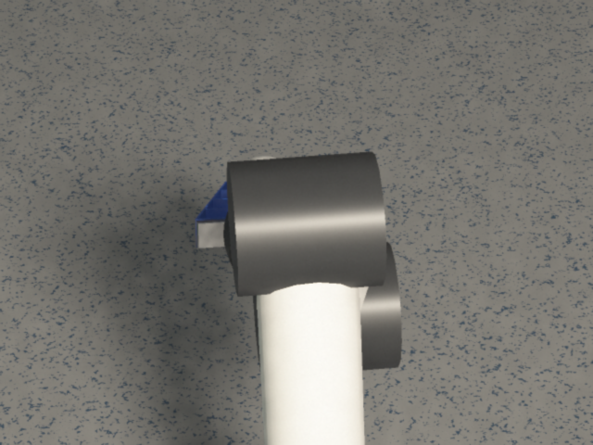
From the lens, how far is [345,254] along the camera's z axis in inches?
46.64

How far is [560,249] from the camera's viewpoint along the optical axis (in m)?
1.866

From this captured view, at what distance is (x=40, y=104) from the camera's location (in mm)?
2084

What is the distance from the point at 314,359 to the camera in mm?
1214

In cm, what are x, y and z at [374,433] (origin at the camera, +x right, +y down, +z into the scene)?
(5.7, 15.4, 166.8)

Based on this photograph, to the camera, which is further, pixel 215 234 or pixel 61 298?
pixel 61 298

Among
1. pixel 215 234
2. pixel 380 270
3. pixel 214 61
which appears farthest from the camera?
pixel 214 61

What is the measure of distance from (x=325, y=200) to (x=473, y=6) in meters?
1.078

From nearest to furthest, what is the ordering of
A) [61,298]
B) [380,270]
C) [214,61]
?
[380,270] < [61,298] < [214,61]

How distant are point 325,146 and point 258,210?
83.6 centimetres

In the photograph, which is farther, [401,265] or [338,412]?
[401,265]

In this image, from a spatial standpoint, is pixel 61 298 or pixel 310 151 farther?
pixel 310 151

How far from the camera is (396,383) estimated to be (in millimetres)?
1719

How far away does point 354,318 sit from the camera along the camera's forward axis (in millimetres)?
1221

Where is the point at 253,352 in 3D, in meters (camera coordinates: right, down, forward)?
(-0.033, 0.100, 1.755)

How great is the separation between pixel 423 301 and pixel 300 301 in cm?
61.5

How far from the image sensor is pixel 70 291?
1830mm

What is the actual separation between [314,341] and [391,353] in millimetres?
82

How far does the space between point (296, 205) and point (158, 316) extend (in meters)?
0.634

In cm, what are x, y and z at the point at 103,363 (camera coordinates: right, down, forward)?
(-14.8, 10.8, 174.7)

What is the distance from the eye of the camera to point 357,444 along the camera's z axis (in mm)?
1247

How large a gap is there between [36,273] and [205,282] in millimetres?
139

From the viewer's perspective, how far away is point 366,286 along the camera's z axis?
1212 millimetres
